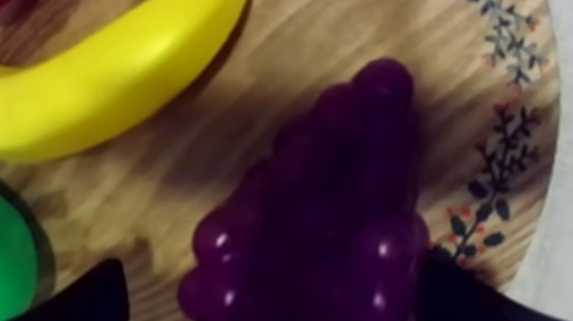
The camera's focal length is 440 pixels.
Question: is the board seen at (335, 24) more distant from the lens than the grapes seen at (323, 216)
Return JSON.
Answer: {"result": true}

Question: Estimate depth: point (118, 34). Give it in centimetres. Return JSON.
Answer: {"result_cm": 12.0}

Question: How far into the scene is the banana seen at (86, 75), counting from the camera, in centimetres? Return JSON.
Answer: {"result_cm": 12.0}

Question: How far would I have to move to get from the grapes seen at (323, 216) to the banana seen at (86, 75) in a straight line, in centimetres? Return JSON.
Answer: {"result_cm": 8.1}

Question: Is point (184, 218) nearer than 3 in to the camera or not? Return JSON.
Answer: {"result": false}

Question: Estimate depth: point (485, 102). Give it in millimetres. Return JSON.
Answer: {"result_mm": 136}

